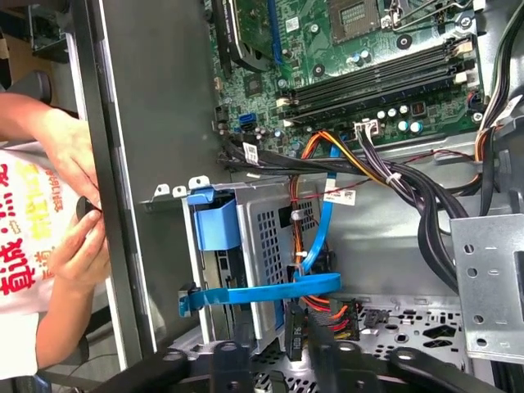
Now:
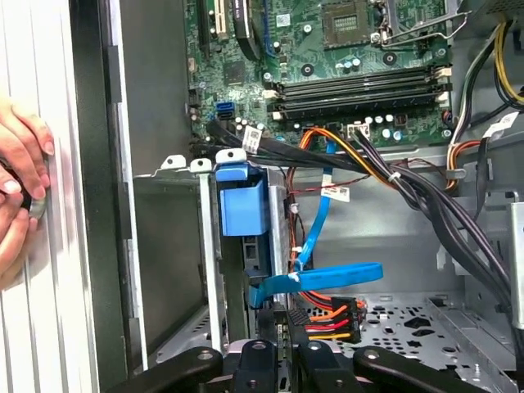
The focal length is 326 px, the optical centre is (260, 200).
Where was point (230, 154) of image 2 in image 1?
[198, 181]
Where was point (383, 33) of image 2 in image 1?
[394, 15]
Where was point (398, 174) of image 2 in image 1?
[397, 175]
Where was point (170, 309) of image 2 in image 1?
hidden
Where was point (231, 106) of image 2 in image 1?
[251, 118]
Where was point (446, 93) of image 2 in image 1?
[463, 74]
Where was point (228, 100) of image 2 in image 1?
[250, 111]
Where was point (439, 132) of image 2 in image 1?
[468, 116]
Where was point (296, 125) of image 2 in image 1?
[309, 129]
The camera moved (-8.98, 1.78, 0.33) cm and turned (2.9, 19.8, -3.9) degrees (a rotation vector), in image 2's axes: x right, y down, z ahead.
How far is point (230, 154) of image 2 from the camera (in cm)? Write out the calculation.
Same point in image 1: (198, 181)
Lens distortion: small
Corrected for the turn = (198, 181) rotated by (-2.9, -19.8, 3.9) degrees = (69, 187)
Shift in x = 69 - 230 = -161 px
Pixels from centre = 69 - 260 = -191 px
Depth = (focal length · move right - pixels from centre · move ahead) / shift = (326 · (-8.98) - (-191) · 0.33) / (-161) = (-2927.48 - (-63.03)) / (-161) = -2864.45 / (-161) = 17.8 cm
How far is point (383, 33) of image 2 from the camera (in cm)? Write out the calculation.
Same point in image 1: (394, 15)
Lens distortion: small
Corrected for the turn = (394, 15) rotated by (-2.9, -19.8, 3.9) degrees = (283, 55)
Shift in x = 283 - 383 = -100 px
Pixels from centre = 283 - 260 = 23 px
Depth = (focal length · move right - pixels from centre · move ahead) / shift = (326 · (-8.98) - 23 · 0.33) / (-100) = (-2927.48 - 7.59) / (-100) = -2935.07 / (-100) = 29.4 cm
